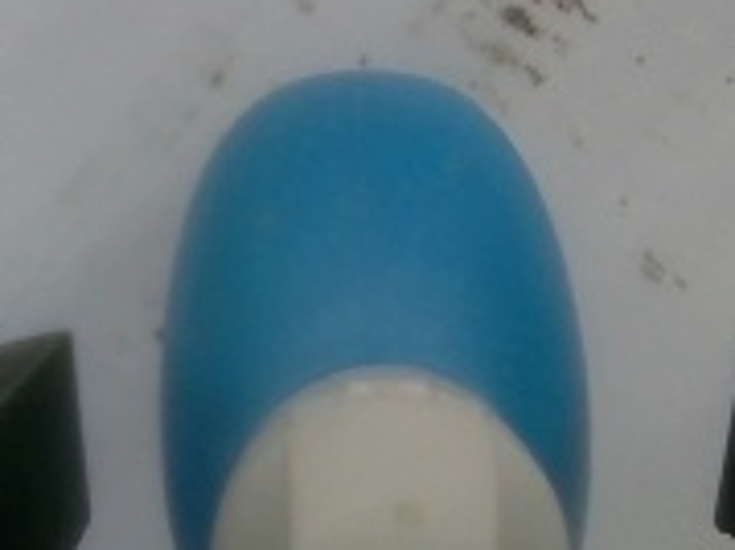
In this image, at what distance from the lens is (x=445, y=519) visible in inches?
2.78

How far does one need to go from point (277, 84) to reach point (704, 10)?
121mm

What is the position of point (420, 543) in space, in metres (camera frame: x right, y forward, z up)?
(0.004, 0.070, -0.021)

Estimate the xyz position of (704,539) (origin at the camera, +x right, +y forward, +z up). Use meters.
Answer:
(0.104, 0.276, -0.082)

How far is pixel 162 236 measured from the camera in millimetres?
261

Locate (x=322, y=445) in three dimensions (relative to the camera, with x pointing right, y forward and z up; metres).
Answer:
(-0.004, 0.076, -0.015)

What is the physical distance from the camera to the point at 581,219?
0.871ft

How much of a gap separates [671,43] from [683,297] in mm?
72

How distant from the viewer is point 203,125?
0.851 ft

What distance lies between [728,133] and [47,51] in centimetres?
19.6

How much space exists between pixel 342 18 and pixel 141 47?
0.189 ft

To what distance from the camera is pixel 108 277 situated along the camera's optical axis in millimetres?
262

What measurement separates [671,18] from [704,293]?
7.9 cm

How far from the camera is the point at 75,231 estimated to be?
0.261 meters

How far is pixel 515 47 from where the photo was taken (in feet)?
0.855

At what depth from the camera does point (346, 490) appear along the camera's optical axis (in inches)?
2.83

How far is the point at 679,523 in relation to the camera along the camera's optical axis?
0.902 feet
